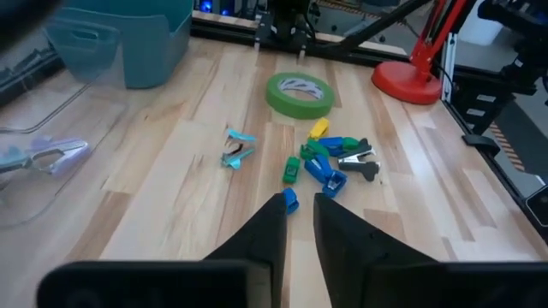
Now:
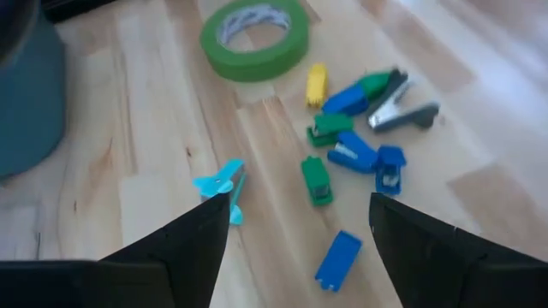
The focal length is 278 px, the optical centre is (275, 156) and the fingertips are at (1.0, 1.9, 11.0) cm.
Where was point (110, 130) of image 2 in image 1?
[188, 96]
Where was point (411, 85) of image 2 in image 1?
[371, 153]
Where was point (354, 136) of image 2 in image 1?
[325, 159]
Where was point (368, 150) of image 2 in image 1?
[329, 168]
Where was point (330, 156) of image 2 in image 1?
[306, 163]
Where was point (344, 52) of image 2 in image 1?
[344, 126]
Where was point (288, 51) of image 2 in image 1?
[313, 107]
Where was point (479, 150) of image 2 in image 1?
[393, 203]
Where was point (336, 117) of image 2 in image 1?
[321, 147]
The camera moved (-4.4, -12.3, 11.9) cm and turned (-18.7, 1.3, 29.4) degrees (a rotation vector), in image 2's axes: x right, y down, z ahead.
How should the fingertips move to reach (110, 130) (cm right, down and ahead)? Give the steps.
In image 1: (188, 96)
Lens distortion: small
With the camera's turn undone = (188, 96) rotated by (18.7, -1.3, -29.4) degrees = (127, 55)
Disparity in y = 55 - 130 = -75 px
Pixels from centre = 55 - 156 = -101 px
Depth = (focal length * move down - pixels from centre * move ahead) / disparity = (278 * (-12.3) - (-101) * 11.9) / (-75) = (-3419.4 - (-1201.9)) / (-75) = -2217.5 / (-75) = 29.6 cm
Right of the camera = (x - centre x) * depth / focal length = (110 - 275) * 29.6 / 278 = -17.6 cm
Down from the camera = (y - centre y) * depth / focal length = (130 - 156) * 29.6 / 278 = -2.8 cm
Offset = (right, down, depth) - fingertips = (-17.6, -2.8, 29.6) - (1.0, 1.9, 11.0) = (-18.6, -4.7, 18.6) cm
Between the fingers? no
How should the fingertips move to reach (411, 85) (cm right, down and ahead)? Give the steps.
In image 1: (371, 153)
Lens distortion: small
With the camera's turn undone = (371, 153) rotated by (18.7, -1.3, -29.4) degrees = (333, 12)
Disparity in x = 333 - 411 = -78 px
Pixels from centre = 333 - 275 = 58 px
Depth = (focal length * move right - pixels from centre * move ahead) / disparity = (278 * (-4.4) - 58 * 11.9) / (-78) = (-1223.2 - 690.2) / (-78) = -1913.4 / (-78) = 24.5 cm
Right of the camera ~ 12.1 cm
Down from the camera ~ -6.4 cm
Offset = (right, down, depth) - fingertips = (12.1, -6.4, 24.5) - (1.0, 1.9, 11.0) = (11.1, -8.3, 13.5) cm
Between the fingers? no
